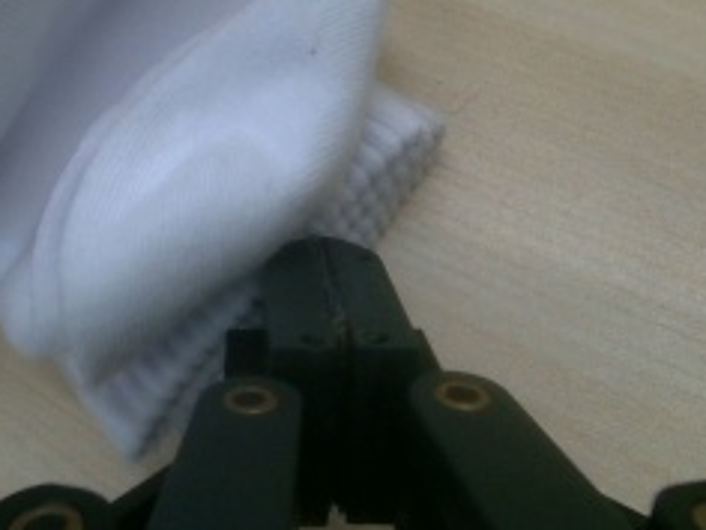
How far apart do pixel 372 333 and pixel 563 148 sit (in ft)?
0.214

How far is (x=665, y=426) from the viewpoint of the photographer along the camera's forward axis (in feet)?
0.376

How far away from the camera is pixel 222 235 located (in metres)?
0.081

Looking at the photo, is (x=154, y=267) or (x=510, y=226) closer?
(x=154, y=267)

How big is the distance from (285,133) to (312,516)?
0.153 ft

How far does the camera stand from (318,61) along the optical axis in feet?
0.277

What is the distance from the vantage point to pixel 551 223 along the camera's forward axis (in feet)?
0.393

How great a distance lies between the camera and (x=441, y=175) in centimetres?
12.2

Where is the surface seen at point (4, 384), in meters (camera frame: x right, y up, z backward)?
(-0.068, -0.024, -0.119)

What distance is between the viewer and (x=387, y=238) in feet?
0.395

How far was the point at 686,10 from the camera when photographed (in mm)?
124

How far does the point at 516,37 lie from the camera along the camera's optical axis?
12.5 cm

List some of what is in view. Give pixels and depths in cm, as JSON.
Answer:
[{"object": "sock", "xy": [177, 160], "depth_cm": 8.2}]

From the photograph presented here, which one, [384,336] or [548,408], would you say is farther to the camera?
[548,408]

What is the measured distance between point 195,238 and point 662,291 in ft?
0.264

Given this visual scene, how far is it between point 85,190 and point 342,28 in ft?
0.130

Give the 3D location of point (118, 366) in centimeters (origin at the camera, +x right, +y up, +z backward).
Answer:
(-3.3, -1.5, -8.9)
